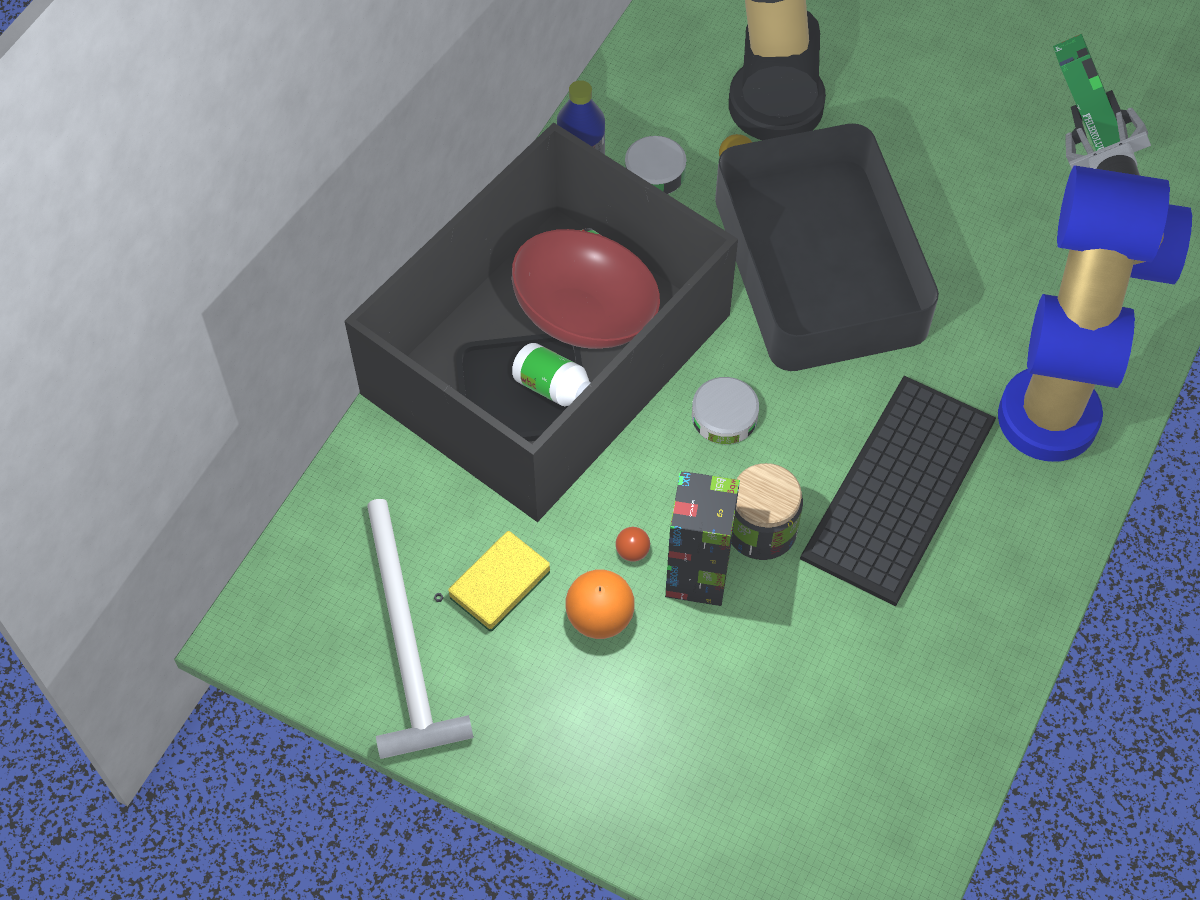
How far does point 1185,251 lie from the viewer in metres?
2.196

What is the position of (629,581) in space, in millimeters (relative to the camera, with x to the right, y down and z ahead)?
(36, 161, 2225)

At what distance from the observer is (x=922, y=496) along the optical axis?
7.431 feet

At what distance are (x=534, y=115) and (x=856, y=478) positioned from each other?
144.0 centimetres

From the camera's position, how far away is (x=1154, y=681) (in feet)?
10.407

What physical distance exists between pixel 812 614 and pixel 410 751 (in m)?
0.510

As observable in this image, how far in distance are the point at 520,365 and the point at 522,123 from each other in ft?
4.011

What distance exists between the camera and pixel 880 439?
90.79 inches

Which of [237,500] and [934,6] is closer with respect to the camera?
[934,6]

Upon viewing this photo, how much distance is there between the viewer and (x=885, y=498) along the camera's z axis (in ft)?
7.438

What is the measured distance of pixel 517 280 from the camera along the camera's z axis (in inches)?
89.79

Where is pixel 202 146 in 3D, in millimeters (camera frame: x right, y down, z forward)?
(-521, -398, 2380)

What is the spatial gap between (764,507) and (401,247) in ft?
3.902

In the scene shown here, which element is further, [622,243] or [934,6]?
[934,6]

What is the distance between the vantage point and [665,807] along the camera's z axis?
2.082 meters

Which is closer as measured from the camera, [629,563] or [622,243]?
[629,563]

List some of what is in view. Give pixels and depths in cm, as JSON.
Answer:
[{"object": "can", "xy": [725, 410], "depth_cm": 230.7}, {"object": "bowl", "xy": [584, 288], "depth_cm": 234.1}]

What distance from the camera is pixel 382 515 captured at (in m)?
2.243
